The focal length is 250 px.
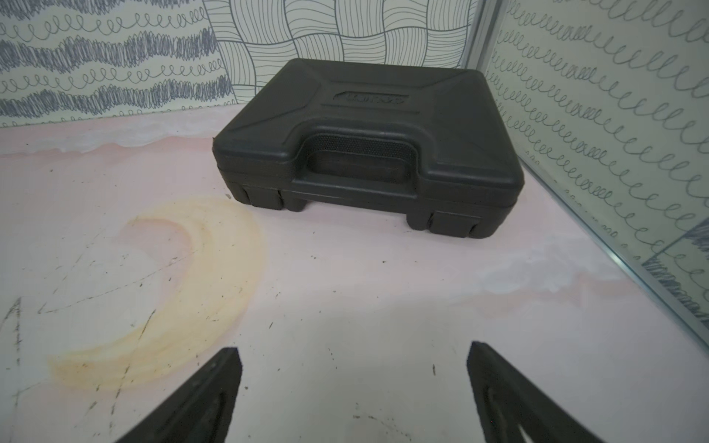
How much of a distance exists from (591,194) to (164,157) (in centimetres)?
50.0

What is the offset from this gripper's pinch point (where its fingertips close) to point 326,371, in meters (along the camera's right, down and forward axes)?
(-0.015, 0.035, 0.053)

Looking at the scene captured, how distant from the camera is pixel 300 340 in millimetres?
159

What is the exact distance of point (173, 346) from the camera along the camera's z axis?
157 mm

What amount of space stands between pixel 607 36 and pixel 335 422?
1.316 ft

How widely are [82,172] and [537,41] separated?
1.884 ft

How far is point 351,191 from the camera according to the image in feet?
0.640

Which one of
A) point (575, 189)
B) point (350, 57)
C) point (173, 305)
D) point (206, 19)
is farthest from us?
point (350, 57)

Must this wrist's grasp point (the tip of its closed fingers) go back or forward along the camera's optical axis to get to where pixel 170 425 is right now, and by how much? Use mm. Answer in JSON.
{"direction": "back", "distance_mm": 33}

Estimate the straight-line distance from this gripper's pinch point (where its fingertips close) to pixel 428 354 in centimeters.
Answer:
8.0

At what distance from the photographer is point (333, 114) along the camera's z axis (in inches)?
8.38

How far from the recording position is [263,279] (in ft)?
0.613

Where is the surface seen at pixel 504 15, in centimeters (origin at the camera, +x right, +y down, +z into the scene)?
(23.5, -28.8, 37.8)

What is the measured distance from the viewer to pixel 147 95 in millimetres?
376

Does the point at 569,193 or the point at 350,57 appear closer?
the point at 569,193

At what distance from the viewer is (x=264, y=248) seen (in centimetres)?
20.4

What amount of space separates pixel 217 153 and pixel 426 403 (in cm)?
21.3

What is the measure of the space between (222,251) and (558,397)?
0.241 m

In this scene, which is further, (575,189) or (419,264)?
(575,189)

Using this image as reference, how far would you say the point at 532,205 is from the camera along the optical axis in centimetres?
23.2

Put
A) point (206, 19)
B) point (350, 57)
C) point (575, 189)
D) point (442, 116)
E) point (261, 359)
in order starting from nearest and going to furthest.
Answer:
point (261, 359) < point (442, 116) < point (575, 189) < point (206, 19) < point (350, 57)

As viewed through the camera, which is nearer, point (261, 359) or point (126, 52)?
point (261, 359)

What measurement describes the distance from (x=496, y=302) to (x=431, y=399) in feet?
0.253

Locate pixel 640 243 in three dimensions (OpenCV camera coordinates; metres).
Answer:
(0.290, 0.024, 0.248)

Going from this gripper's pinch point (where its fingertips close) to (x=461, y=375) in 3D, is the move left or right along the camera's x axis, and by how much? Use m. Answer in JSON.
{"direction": "right", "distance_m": 0.064}

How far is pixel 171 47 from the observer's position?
0.345m

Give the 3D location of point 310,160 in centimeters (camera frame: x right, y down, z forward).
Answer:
(-3.5, -4.6, 21.0)
